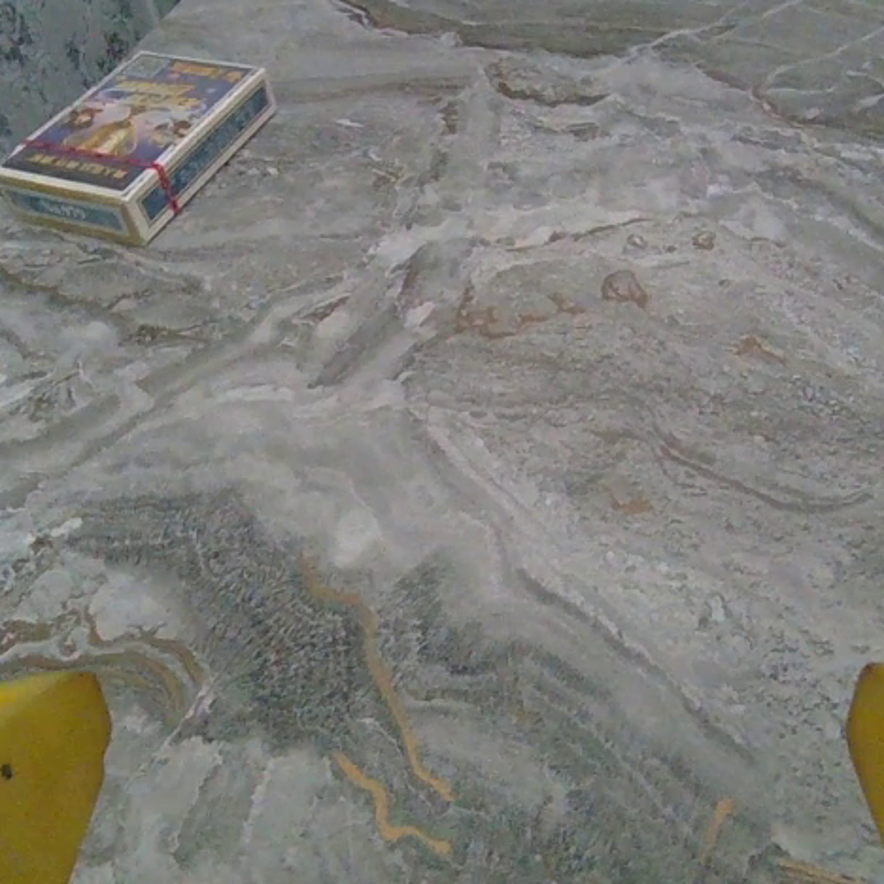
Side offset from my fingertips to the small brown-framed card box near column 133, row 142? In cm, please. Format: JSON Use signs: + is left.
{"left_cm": 12.0}
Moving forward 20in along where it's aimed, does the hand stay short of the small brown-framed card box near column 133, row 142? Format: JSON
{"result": false}
